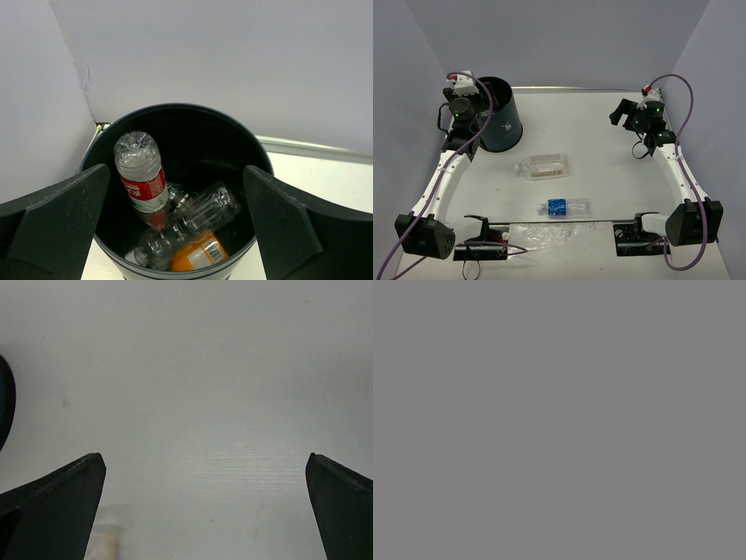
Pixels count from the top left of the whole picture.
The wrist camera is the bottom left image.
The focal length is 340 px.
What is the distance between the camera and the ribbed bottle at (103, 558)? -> 0.415 m.
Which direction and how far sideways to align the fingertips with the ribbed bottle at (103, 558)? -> From here, 0.123 m left.
